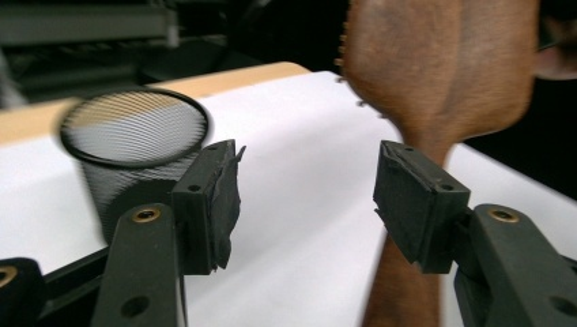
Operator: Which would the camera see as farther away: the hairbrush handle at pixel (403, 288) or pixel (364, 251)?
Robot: pixel (364, 251)
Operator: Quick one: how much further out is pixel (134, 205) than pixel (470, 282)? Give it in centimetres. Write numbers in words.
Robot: eleven centimetres
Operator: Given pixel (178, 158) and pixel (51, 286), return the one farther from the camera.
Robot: pixel (178, 158)
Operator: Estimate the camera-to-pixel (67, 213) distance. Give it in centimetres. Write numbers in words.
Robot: twenty-four centimetres
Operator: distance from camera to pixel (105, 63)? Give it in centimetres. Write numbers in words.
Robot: one hundred seventy-one centimetres
